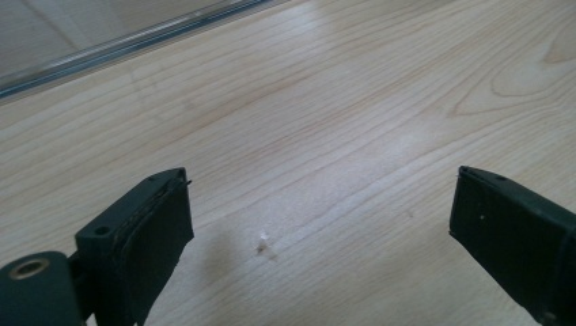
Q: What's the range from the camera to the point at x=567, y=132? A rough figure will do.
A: Close to 14cm.
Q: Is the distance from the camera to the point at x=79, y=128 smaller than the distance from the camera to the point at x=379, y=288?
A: No
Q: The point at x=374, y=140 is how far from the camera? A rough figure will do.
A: Roughly 14cm.
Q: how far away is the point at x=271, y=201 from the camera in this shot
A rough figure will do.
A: Close to 13cm.
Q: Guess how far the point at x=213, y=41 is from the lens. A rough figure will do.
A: Maybe 17cm.
